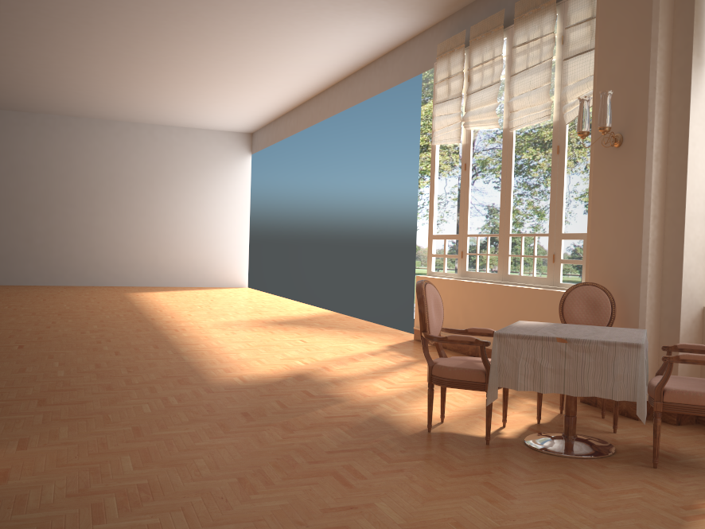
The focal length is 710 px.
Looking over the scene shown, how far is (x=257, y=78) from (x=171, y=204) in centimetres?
634

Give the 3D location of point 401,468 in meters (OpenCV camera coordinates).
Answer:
(0.25, 1.04, 3.60)

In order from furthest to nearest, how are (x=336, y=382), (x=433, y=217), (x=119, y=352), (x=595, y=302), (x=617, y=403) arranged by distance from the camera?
1. (x=433, y=217)
2. (x=119, y=352)
3. (x=336, y=382)
4. (x=595, y=302)
5. (x=617, y=403)

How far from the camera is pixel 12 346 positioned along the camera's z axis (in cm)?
726

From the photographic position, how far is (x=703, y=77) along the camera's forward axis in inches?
183

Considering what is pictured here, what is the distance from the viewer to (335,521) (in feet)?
9.44

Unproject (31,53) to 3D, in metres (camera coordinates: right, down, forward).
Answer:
(-5.04, -3.31, 11.17)

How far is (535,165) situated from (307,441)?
394cm

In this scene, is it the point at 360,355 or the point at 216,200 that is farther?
the point at 216,200

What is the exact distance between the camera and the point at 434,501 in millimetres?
3134

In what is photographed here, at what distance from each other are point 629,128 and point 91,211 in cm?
1457

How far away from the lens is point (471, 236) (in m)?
7.85

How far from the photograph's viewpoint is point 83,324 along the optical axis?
30.7 feet

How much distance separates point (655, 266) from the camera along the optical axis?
480 centimetres

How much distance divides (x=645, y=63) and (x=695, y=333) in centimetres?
187

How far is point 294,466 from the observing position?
3580mm

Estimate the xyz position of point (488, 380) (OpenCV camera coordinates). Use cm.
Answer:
(79, 67, 407)

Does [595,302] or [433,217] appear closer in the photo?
[595,302]

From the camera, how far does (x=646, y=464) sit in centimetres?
379

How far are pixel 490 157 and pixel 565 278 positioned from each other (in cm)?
180

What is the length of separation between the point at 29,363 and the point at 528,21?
5.65 metres

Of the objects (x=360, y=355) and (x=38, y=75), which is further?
(x=38, y=75)

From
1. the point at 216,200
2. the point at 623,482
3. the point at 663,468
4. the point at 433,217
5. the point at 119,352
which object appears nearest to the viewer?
the point at 623,482
